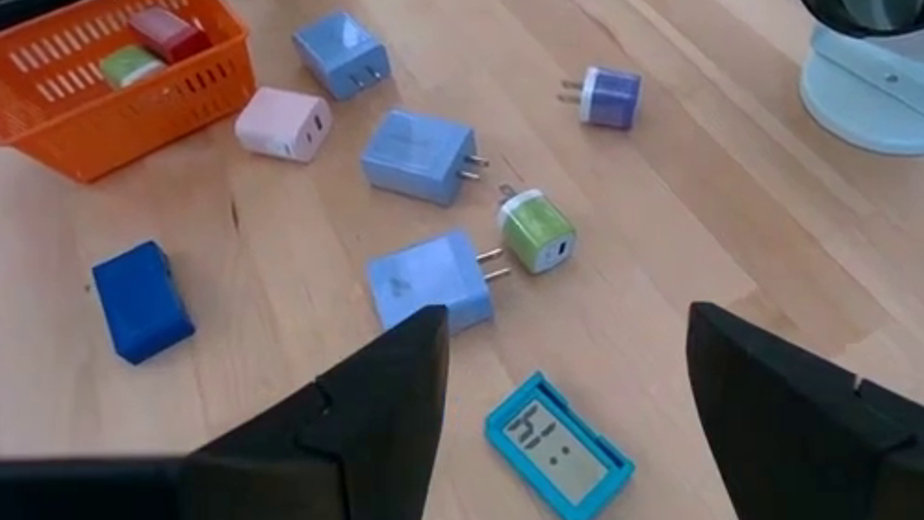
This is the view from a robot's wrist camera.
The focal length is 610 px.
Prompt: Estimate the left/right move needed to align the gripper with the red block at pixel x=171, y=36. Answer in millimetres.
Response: My estimate is 240 mm left.

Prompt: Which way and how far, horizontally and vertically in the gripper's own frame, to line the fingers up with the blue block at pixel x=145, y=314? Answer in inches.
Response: It's 8 in left and 4 in down in the gripper's frame.

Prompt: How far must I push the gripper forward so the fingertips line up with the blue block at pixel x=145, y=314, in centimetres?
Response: Close to 18 cm.

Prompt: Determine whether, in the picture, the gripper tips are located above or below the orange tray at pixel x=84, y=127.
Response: The gripper tips appear below the orange tray at pixel x=84, y=127 in the picture.

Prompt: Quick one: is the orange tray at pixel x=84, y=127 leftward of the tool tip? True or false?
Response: true

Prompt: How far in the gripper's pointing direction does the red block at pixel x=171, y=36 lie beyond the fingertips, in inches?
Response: 13 in along the approach axis.

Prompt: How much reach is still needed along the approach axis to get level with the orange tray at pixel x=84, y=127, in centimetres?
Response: Something like 26 cm.

